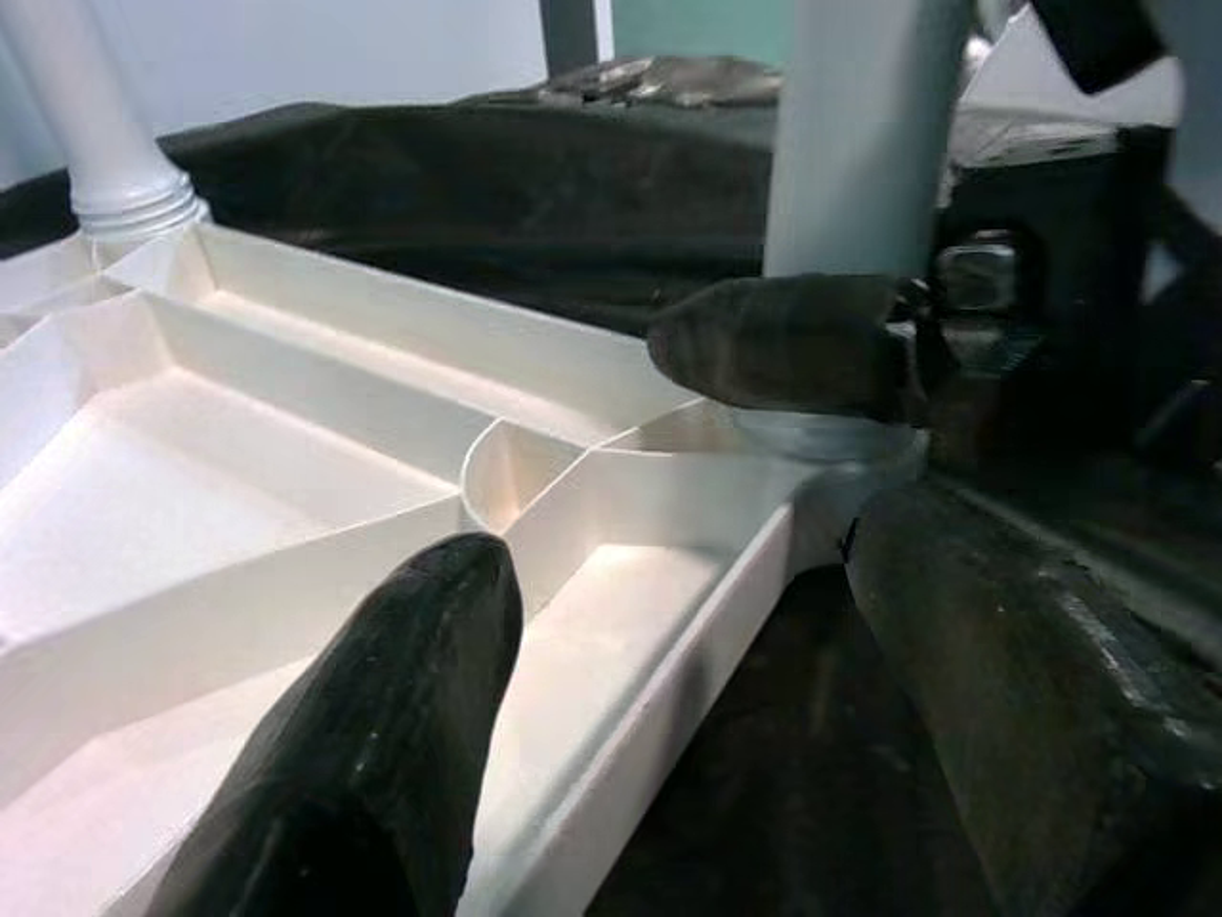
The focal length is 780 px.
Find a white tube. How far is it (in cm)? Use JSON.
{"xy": [871, 75], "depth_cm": 14.5}
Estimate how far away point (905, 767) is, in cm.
15.5
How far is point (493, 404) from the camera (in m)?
0.26
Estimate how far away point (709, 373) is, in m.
0.18
